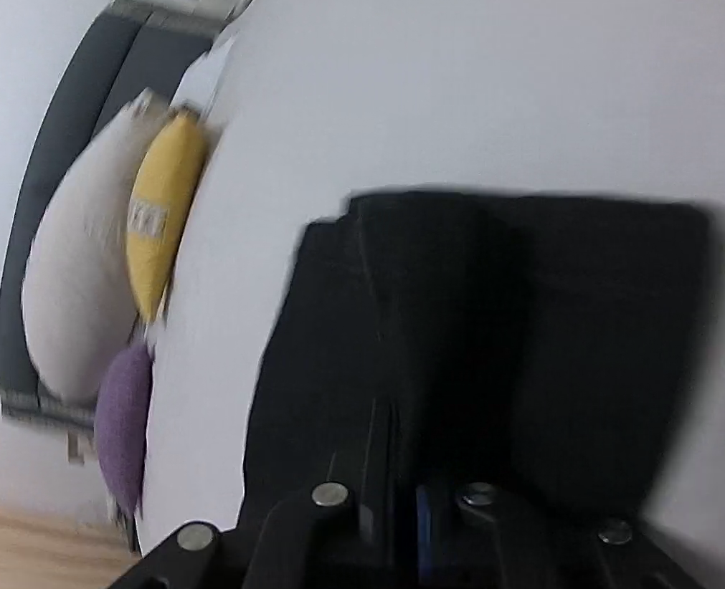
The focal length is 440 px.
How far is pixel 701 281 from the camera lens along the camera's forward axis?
0.088m

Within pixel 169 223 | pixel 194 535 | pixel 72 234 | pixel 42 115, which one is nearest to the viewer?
pixel 194 535

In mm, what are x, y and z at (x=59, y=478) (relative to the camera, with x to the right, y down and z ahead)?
(-1522, 900, 1649)

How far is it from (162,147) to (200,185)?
16.2cm

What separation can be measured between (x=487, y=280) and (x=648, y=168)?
0.061 metres

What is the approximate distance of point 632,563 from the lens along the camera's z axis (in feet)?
0.177

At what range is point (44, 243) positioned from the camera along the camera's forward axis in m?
1.143

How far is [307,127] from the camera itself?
0.319 meters

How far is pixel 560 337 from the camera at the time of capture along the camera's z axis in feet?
0.383

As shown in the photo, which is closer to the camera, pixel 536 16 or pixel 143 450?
pixel 536 16

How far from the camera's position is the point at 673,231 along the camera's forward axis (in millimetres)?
96

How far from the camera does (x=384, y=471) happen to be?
0.305ft

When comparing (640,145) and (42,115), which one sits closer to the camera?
(640,145)

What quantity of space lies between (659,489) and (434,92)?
189 millimetres

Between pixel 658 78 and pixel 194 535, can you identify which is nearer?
pixel 194 535

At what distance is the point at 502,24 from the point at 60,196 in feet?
4.696

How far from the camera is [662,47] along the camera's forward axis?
9.8 cm

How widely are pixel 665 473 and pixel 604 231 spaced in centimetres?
7.1

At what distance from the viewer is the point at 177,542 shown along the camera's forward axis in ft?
0.218

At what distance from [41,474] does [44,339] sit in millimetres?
1025

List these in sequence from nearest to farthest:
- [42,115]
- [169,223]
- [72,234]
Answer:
[169,223]
[72,234]
[42,115]

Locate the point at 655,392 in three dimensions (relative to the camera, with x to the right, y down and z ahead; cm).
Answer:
(7.5, 2.6, 9.3)

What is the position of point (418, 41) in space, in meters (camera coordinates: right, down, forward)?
(0.029, -0.142, 0.216)
